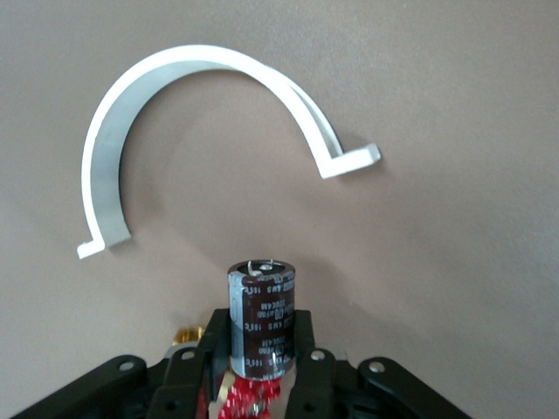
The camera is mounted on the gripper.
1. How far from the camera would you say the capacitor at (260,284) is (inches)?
roughly 5.4 inches
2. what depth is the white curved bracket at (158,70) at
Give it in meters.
roughly 0.184 meters
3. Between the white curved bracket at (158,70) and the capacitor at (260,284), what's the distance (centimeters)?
roughly 13.1 centimeters
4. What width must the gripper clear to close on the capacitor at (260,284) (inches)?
roughly 1.1 inches
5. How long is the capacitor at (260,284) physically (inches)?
roughly 2.0 inches
